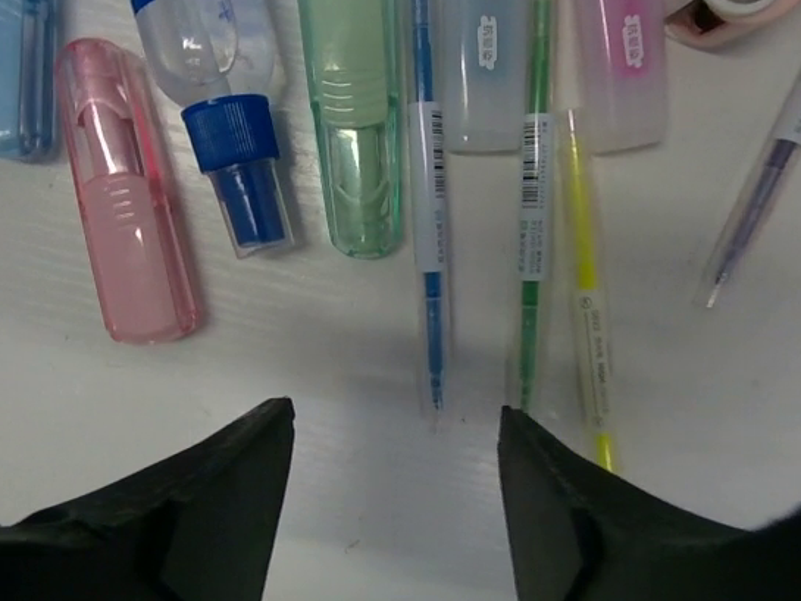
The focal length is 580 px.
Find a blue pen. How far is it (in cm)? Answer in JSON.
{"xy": [425, 121], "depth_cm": 16.9}
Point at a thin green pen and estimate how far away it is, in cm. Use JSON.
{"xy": [540, 127], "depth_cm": 17.2}
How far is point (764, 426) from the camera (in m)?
0.20
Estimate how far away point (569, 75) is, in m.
0.17
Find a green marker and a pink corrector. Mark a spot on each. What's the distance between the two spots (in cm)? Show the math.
Green marker: pixel (350, 36), depth ≈ 15.5 cm
Pink corrector: pixel (122, 172), depth ≈ 16.1 cm
Difference across the image ≈ 7.4 cm
Depth difference = 16.1 - 15.5 = 0.6 cm
Straight-line distance = √(difference across the image² + depth difference²) = √(7.4² + 0.6²) = 7.4 cm
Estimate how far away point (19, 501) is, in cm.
19.6
